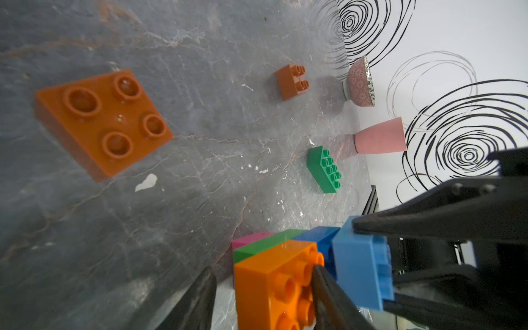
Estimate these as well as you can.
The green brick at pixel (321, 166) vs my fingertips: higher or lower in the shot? In the shot, the green brick at pixel (321, 166) appears higher than the fingertips.
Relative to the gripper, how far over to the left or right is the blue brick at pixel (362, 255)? For the blue brick at pixel (362, 255): 5.1cm right.
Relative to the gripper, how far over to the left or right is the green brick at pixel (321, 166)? For the green brick at pixel (321, 166): 7.8cm right.
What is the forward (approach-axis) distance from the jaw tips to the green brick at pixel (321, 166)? That'd be 15.0cm.
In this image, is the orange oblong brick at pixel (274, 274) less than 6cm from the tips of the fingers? Yes
